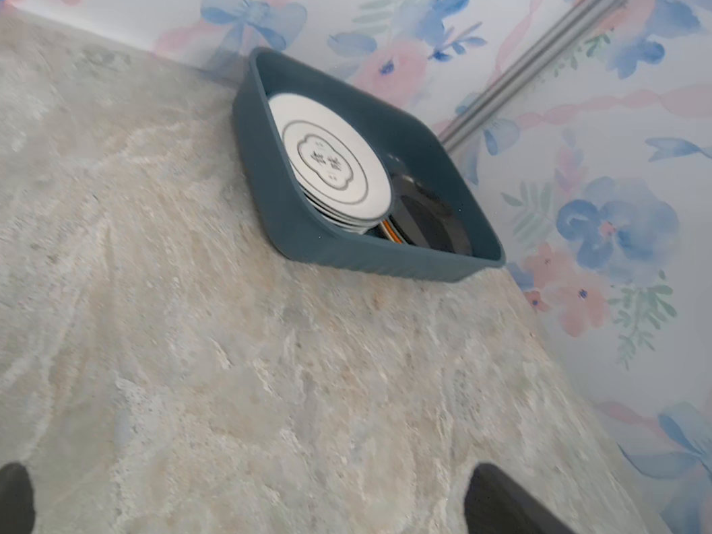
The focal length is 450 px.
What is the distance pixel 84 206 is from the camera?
0.305 metres

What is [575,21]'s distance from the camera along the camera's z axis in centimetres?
79.0

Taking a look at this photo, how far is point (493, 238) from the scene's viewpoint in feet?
2.101

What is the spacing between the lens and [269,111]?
0.415m

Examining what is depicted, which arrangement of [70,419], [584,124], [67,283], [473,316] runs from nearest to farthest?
1. [70,419]
2. [67,283]
3. [473,316]
4. [584,124]

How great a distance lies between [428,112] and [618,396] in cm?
50.7

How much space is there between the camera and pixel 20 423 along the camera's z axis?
0.711 feet

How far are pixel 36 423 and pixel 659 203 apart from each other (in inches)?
32.17

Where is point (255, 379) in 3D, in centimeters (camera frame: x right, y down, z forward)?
(-7.9, 8.0, 34.5)

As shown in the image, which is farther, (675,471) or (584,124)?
(584,124)

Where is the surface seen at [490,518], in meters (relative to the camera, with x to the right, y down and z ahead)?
(0.024, 0.045, 0.099)

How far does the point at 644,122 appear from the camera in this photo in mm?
766

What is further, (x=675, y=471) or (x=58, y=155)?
(x=675, y=471)

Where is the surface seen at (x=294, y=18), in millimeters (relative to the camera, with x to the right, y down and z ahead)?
(-79, -296, 553)

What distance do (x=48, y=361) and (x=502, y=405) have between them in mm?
486

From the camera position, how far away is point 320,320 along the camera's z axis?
43.2 centimetres

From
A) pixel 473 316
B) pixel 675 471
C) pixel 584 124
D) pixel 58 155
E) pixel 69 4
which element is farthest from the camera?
pixel 584 124

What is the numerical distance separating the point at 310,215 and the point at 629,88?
2.060 feet

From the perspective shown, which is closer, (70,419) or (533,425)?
(70,419)

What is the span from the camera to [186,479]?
0.271 metres

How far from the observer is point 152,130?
0.397 m

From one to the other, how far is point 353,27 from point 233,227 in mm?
356

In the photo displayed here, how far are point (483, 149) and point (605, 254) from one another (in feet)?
0.857
